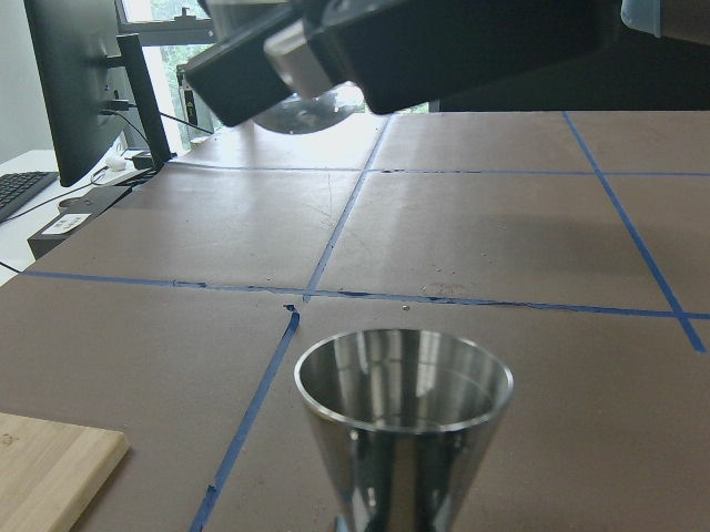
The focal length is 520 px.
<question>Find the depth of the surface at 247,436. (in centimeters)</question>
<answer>Approximately 42.9 cm</answer>
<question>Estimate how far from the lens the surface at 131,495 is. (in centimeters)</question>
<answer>Approximately 38.5 cm</answer>
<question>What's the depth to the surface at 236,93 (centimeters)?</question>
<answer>Approximately 17.3 cm</answer>
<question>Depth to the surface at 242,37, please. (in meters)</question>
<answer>Approximately 0.165 m</answer>
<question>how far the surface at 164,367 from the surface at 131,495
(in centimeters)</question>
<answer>Approximately 14.5 cm</answer>
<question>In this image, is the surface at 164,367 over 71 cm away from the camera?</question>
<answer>Nope</answer>
